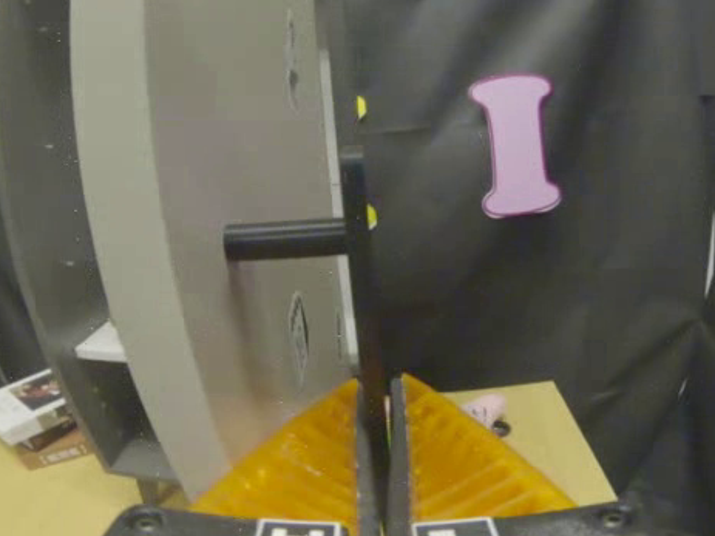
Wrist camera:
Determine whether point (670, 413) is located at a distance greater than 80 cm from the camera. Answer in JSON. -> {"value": true}
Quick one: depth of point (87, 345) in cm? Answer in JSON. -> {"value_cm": 58.0}
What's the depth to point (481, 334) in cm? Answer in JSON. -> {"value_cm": 108.3}
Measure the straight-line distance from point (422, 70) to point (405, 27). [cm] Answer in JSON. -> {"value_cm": 10.7}
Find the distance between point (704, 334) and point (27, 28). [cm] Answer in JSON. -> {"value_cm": 146.1}
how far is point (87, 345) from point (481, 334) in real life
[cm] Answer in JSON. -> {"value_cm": 79.4}
